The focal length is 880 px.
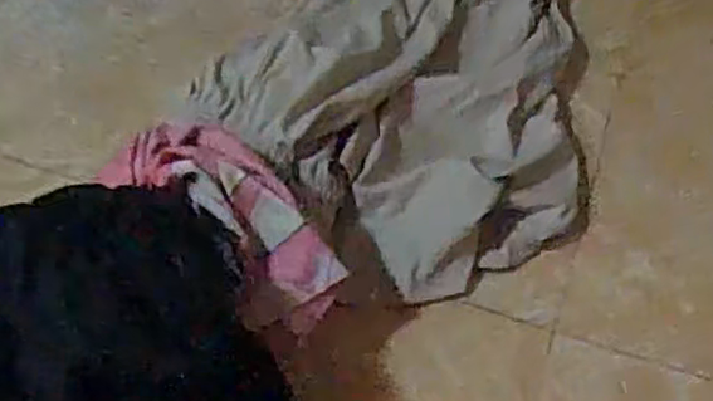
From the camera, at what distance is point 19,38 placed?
875mm

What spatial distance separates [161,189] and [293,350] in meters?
0.146

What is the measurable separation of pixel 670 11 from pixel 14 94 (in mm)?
648

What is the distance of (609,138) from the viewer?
0.797 metres

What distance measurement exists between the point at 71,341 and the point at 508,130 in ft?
1.367

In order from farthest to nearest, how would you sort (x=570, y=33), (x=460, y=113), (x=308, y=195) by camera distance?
(x=570, y=33), (x=460, y=113), (x=308, y=195)

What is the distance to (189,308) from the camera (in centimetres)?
60.9

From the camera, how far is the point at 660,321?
0.698 metres

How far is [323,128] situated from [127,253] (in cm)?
19.7

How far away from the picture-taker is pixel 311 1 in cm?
79.2

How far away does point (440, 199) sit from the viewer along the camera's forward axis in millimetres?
712

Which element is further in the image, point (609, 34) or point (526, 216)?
point (609, 34)

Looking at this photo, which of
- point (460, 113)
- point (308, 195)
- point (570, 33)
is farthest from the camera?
point (570, 33)

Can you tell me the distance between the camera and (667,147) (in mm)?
788

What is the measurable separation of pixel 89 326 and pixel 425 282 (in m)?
0.254

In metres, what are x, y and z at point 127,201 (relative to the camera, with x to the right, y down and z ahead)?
(-0.156, 0.001, 0.611)

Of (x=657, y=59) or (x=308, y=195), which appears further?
(x=657, y=59)

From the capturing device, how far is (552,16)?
2.842 feet

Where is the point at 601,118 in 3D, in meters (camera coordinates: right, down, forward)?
(0.230, -0.077, 0.808)

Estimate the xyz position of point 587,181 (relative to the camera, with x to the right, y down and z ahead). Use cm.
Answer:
(20.8, -1.7, 77.4)

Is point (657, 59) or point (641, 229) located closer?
point (641, 229)

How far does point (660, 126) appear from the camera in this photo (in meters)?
0.800

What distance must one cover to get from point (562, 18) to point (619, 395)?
1.296 feet
